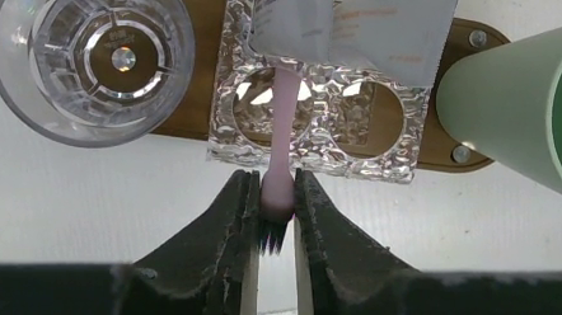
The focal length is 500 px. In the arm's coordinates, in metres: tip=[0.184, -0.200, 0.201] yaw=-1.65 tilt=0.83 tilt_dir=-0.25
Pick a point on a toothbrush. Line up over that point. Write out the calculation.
Toothbrush: at (279, 183)
Going straight down, the gripper lands at: (278, 182)
Error right in the image: about -0.002 m
Error up in the image: about 0.002 m
Image right, in the arm's axes = (cos(yaw), sin(yaw)) = (cos(-1.65), sin(-1.65)) = (-0.079, -0.997)
Image up, in the arm's axes = (-sin(yaw), cos(yaw)) = (0.997, -0.079)
Move = error right * image right + error up * image up = -0.002 * (-0.079, -0.997) + 0.002 * (0.997, -0.079) = (0.002, 0.002) m
New position = tip + move = (0.184, -0.200) + (0.002, 0.002) = (0.186, -0.198) m
Length of the move = sqrt(0.002^2 + 0.002^2) = 0.003 m
Lined up already (within 0.02 m)? 0.003 < 0.02, so yes
